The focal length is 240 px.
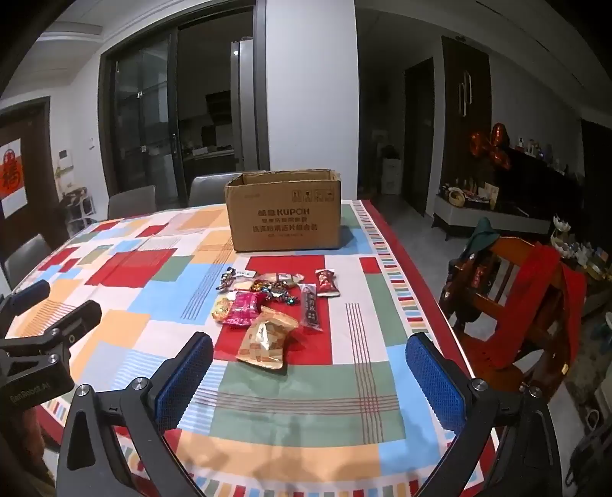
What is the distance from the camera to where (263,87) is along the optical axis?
46.31 inches

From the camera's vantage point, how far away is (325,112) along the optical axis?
4.184 ft

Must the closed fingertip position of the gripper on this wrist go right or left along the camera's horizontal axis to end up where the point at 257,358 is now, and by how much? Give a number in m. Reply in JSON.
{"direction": "left", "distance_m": 0.061}

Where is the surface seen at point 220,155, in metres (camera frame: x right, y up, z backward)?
(-1.337, 1.613, -3.093)

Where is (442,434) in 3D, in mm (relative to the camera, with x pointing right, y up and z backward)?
(140, -180, -169)

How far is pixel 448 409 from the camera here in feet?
0.198

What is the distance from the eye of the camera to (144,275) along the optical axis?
0.432 metres

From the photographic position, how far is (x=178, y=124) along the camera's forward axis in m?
1.361

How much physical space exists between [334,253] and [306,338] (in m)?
0.236

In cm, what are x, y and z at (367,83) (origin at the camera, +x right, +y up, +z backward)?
(95.1, 292.4, -293.5)

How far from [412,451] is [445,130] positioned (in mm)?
2680

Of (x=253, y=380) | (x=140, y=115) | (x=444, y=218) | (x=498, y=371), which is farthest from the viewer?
(x=444, y=218)

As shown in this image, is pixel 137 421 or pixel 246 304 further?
pixel 246 304

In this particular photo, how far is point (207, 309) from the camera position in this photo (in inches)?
13.86

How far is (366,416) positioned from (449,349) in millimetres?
150

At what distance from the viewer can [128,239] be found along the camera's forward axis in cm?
62.0

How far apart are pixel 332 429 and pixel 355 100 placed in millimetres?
1609

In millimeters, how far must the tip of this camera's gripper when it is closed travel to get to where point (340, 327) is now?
202

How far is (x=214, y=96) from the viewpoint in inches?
108.82

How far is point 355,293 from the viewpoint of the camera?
381mm

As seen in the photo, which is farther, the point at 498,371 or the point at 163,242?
the point at 163,242

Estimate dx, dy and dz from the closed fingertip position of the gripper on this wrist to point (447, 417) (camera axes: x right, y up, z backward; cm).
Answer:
(4.8, -1.8, 7.0)

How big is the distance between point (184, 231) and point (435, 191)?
2588 mm

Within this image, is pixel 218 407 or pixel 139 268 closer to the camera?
pixel 218 407

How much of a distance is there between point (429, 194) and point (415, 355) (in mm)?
2918

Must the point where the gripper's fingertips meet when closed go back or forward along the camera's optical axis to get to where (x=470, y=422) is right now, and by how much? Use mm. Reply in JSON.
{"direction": "back", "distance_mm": 84}

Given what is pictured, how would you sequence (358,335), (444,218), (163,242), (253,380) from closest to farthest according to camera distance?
1. (253,380)
2. (358,335)
3. (163,242)
4. (444,218)
